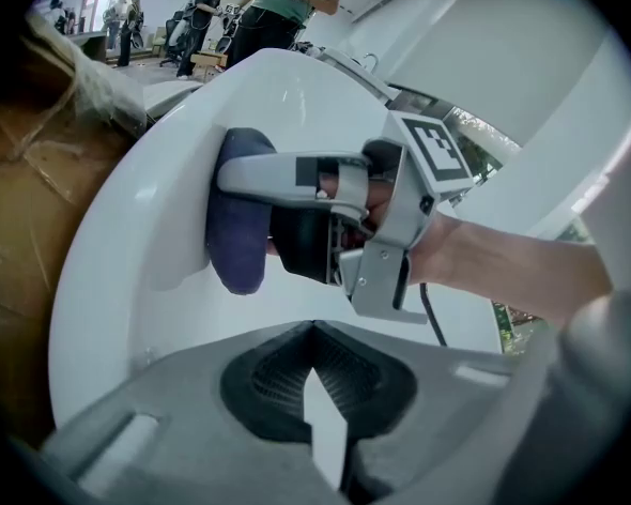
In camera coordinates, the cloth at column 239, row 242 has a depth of 107 millimeters.
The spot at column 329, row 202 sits 95 millimeters from the camera.
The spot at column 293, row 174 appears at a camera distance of 88 millimeters.
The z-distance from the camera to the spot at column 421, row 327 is 385 millimeters.
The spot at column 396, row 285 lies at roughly 96 millimeters from the camera.
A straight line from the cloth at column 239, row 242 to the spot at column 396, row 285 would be 109 millimeters long.
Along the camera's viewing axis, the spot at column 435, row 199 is 76 millimeters out.
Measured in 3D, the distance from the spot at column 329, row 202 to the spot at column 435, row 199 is 62 millimeters.
